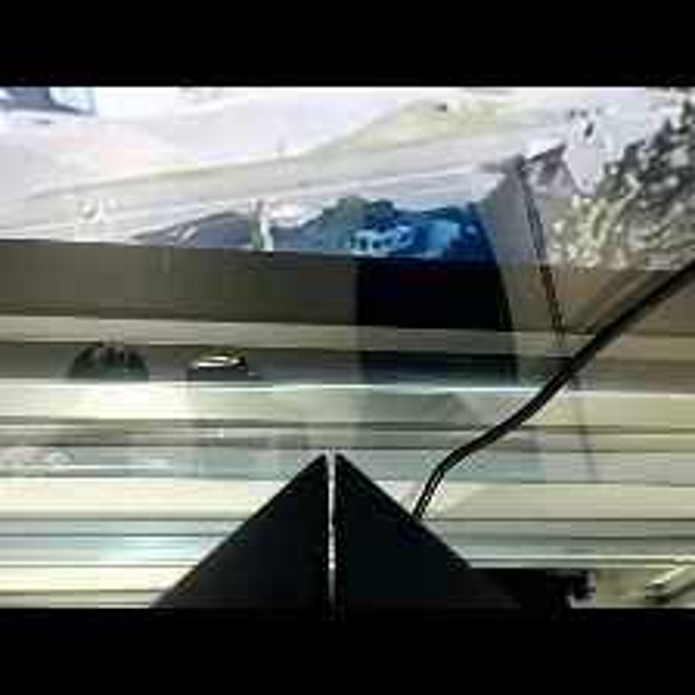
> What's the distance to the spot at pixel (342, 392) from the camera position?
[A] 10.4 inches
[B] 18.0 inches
[B] 18.0 inches
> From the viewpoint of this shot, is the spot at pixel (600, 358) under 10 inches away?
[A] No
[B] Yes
[A] No
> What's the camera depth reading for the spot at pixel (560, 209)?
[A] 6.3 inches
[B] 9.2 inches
[B] 9.2 inches
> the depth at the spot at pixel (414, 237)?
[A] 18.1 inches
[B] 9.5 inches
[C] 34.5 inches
[B] 9.5 inches
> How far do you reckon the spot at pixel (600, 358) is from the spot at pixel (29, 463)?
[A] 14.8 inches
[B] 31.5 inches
[A] 14.8 inches
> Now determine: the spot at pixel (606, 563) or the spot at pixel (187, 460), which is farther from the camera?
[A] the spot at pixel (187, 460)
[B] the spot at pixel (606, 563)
[B] the spot at pixel (606, 563)
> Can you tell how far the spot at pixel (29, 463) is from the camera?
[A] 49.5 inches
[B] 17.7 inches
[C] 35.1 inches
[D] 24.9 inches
[B] 17.7 inches
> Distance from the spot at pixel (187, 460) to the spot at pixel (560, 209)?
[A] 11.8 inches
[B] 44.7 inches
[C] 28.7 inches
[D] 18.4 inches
[A] 11.8 inches
